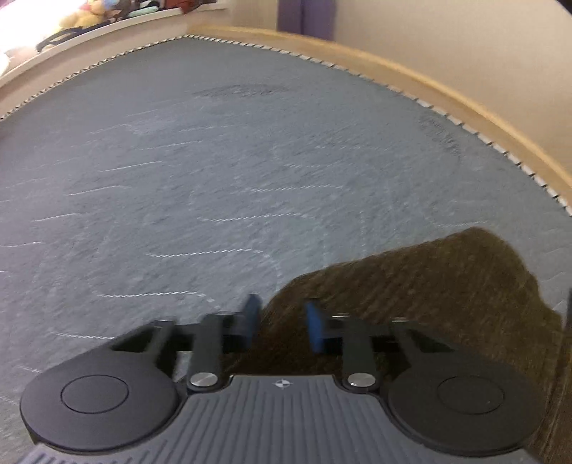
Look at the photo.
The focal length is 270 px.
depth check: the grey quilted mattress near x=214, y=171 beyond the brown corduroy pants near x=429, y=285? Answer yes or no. yes
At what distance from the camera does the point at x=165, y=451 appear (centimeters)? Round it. 3
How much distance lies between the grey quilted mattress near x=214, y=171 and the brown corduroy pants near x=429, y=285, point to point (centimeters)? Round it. 20
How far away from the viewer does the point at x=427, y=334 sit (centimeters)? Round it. 8
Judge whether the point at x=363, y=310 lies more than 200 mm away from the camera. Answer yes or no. no
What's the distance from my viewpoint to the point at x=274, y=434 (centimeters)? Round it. 4
